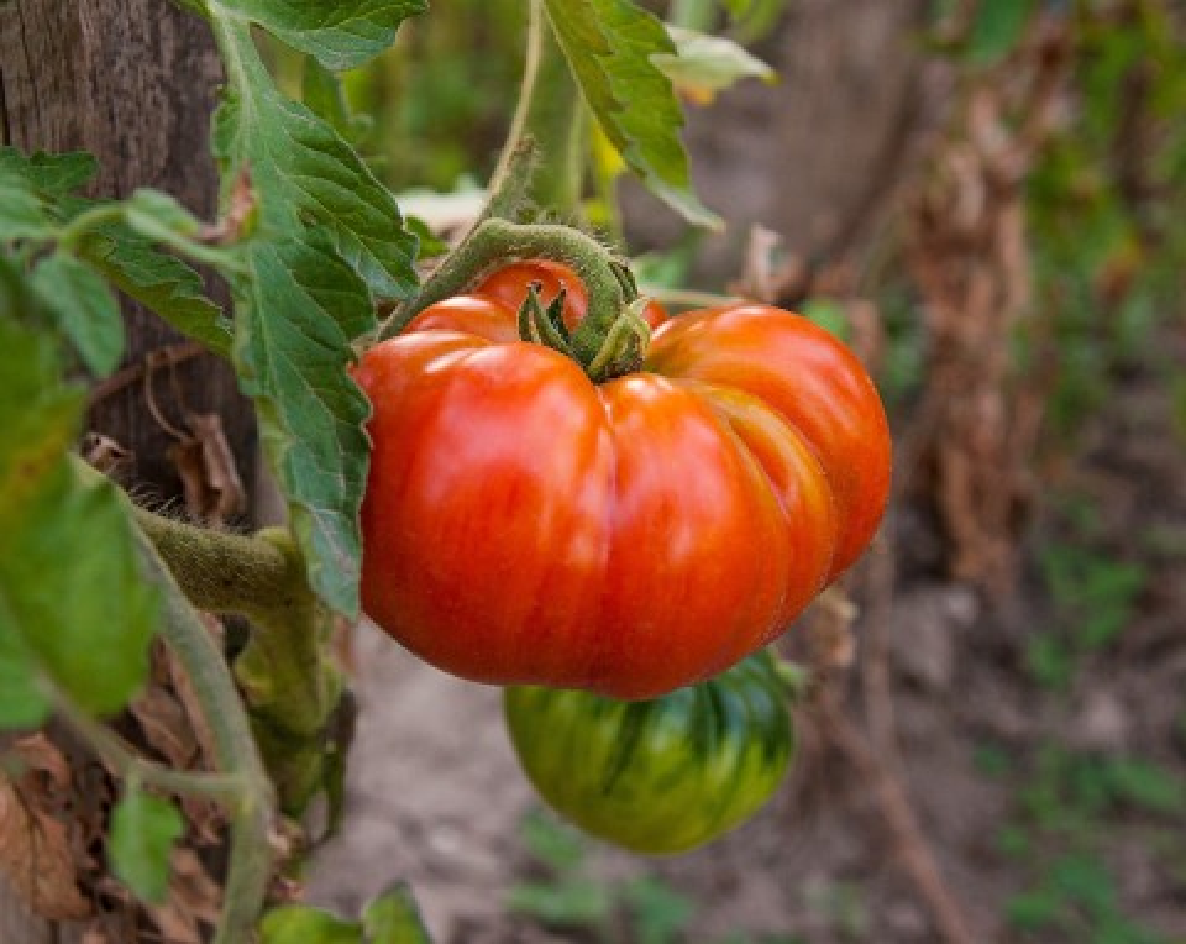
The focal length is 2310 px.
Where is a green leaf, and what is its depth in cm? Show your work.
Pixel: (307, 305)
Opposite edges: (243, 28), (342, 611)
Apparent size = √((342 − 243)² + (611 − 28)²) = 591 px
Real size ≈ 10.2 cm
Depth = focal length × real size ÷ apparent size = 2310 × 10.2 ÷ 591 = 39.9 cm
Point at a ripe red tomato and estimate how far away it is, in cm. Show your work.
Pixel: (614, 495)
Opposite edges: (366, 525), (885, 465)
Apparent size = √((885 − 366)² + (525 − 465)²) = 522 px
Real size ≈ 9.2 cm
Depth = focal length × real size ÷ apparent size = 2310 × 9.2 ÷ 522 = 40.7 cm
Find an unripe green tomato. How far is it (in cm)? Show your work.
Pixel: (658, 754)
Opposite edges: (522, 764), (791, 747)
Apparent size = √((791 − 522)² + (764 − 747)²) = 270 px
Real size ≈ 6.6 cm
Depth = focal length × real size ÷ apparent size = 2310 × 6.6 ÷ 270 = 56.5 cm
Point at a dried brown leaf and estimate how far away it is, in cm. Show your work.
Pixel: (208, 470)
Opposite edges: (193, 413), (221, 522)
Apparent size = √((221 − 193)² + (522 − 413)²) = 113 px
Real size ≈ 2.5 cm
Depth = focal length × real size ÷ apparent size = 2310 × 2.5 ÷ 113 = 51.1 cm
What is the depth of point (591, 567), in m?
0.40
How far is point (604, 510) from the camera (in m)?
0.40
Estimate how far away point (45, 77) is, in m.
0.46
